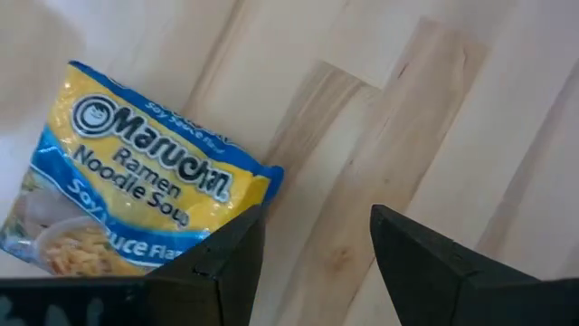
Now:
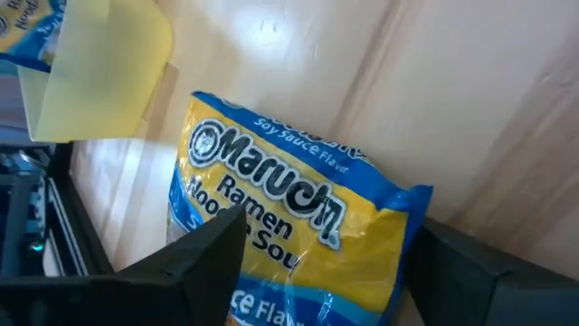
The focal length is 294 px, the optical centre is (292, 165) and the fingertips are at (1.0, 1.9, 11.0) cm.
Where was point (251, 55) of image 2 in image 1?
[100, 39]
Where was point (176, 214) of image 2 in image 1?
[56, 178]
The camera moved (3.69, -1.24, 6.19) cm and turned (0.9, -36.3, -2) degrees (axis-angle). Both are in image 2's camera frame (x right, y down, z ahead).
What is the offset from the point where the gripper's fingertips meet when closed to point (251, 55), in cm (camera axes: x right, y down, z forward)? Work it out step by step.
In image 1: (100, 39)
Lens distortion: small
With the camera's turn undone = (100, 39) rotated by (-0.9, 36.3, 2) degrees = (312, 61)
Shift in x = 312 - 251 = 61 px
Pixels from centre = 312 - 292 = 20 px
Depth = (focal length × move right - pixels from centre × move ahead) / shift = (294 × 3.69 - 20 × 6.19) / 61 = (1084.86 - 123.8) / 61 = 961.06 / 61 = 15.8 cm
Right of the camera = (x - centre x) × depth / focal length = (251 - 292) × 15.8 / 294 = -2.2 cm
Down from the camera = (y - centre y) × depth / focal length = (55 - 165) × 15.8 / 294 = -5.9 cm
Offset = (right, down, depth) - fingertips = (-2.2, -5.9, 15.8) - (1.0, 1.9, 11.0) = (-3.2, -7.8, 4.8) cm
Would closing now pinch that exact spot? no
